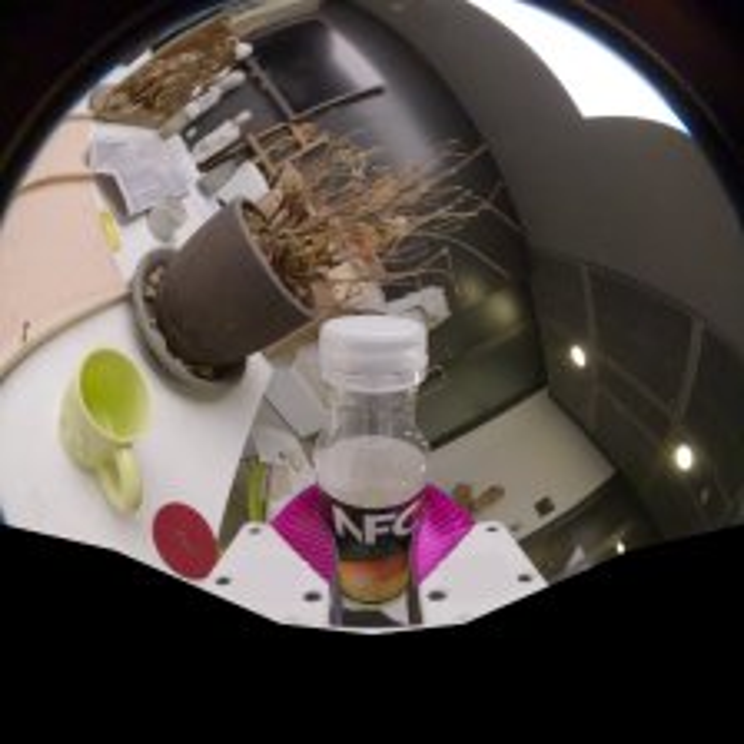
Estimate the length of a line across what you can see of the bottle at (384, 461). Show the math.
True size ~ 3.9 cm
Endpoints: (317, 461), (426, 461)
Size in pixels = 426 - 317 = 109 px
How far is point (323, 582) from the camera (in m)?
0.07
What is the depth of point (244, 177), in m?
1.31
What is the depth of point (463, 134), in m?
1.85
